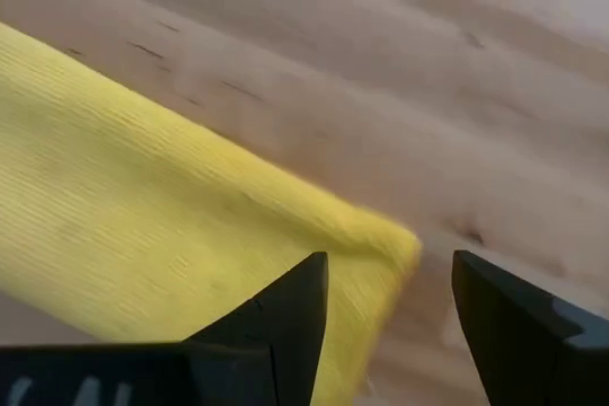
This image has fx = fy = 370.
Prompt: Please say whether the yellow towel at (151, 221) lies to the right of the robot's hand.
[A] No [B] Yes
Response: [A]

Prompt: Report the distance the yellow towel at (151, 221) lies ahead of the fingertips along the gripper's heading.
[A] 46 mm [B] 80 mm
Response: [A]

